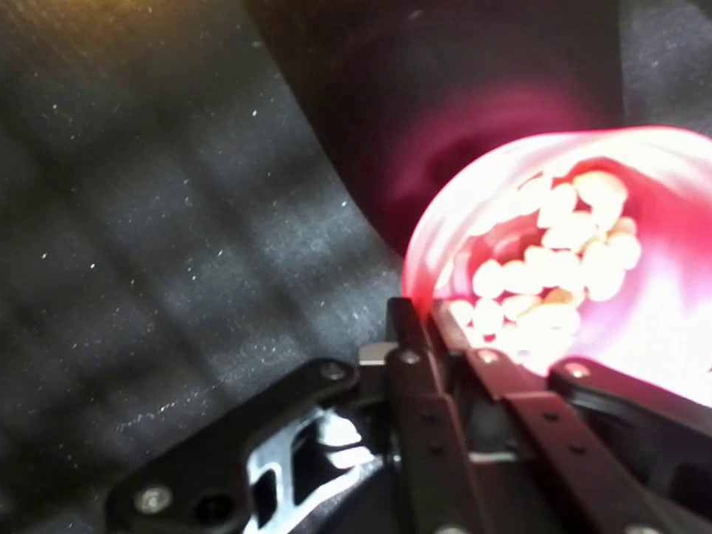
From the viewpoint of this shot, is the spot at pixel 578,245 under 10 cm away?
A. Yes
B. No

B

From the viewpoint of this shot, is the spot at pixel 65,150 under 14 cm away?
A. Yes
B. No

B

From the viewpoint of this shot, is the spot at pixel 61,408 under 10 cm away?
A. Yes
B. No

B

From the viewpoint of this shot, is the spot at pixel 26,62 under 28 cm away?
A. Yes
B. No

A

